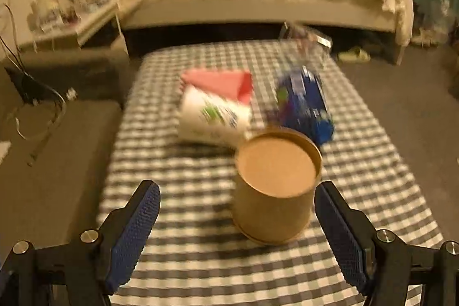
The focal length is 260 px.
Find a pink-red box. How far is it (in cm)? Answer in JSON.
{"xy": [221, 81], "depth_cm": 35.1}
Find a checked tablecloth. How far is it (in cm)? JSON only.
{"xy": [229, 282], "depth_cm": 20.7}
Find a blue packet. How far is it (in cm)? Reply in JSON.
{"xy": [307, 101], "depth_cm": 30.6}
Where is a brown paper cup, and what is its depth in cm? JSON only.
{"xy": [273, 187], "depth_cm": 19.9}
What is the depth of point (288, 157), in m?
0.224
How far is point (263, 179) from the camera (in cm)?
20.5
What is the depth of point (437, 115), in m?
1.136
